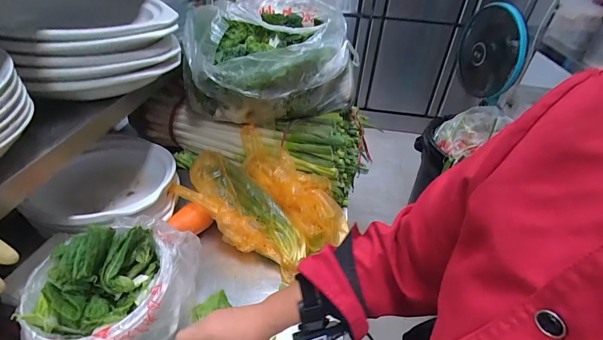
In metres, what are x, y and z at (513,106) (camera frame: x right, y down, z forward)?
(1.224, -0.368, 1.812)

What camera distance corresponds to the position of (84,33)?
49.2cm

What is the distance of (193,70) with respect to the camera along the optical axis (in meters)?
0.752

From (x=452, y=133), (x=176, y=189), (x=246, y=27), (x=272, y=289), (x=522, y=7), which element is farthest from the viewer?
(x=522, y=7)

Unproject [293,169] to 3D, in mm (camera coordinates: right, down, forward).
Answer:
(-21, -2, 787)

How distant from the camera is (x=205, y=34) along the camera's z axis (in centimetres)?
75.9

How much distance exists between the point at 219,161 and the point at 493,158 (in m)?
0.641

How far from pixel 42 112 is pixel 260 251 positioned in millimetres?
465

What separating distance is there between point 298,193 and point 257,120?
236 mm

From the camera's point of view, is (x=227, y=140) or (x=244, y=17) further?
(x=227, y=140)

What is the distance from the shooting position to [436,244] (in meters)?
0.296

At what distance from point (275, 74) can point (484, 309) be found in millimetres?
607

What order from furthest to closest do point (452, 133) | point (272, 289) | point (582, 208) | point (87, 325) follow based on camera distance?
point (452, 133) > point (272, 289) > point (87, 325) > point (582, 208)

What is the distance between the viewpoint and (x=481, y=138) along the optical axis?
1340 millimetres

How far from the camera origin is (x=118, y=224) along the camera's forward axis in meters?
0.565

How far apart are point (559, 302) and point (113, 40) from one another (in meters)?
0.614

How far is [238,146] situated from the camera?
2.930ft

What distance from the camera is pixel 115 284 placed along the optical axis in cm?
45.1

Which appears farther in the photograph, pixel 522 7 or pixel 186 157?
pixel 522 7

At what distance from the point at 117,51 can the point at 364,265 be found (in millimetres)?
514

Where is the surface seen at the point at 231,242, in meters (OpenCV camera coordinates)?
(-0.156, 0.161, 0.702)

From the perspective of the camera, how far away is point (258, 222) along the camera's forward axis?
70.5cm

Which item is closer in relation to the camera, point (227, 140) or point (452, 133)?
point (227, 140)
